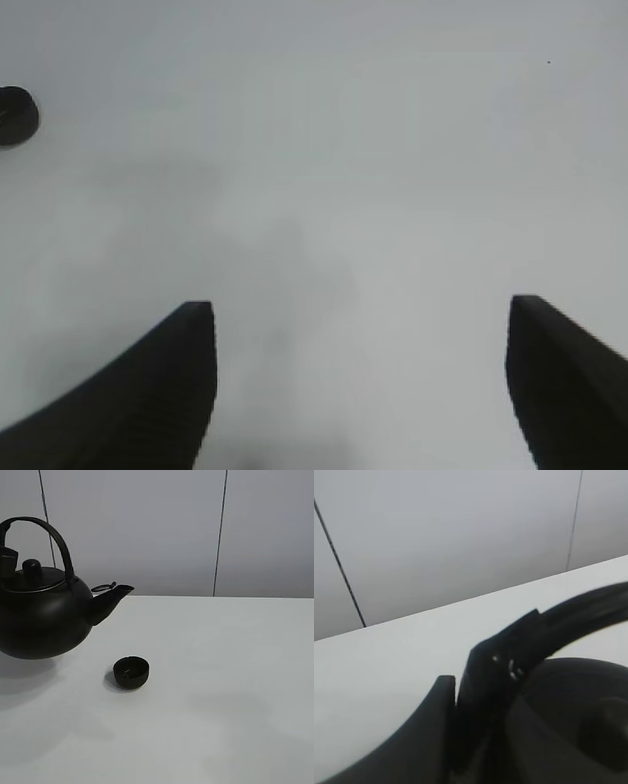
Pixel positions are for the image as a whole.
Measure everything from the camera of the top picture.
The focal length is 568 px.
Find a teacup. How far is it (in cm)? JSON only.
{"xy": [8, 114], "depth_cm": 42.8}
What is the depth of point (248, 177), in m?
0.425
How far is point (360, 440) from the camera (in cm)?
32.0
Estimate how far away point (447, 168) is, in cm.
43.6
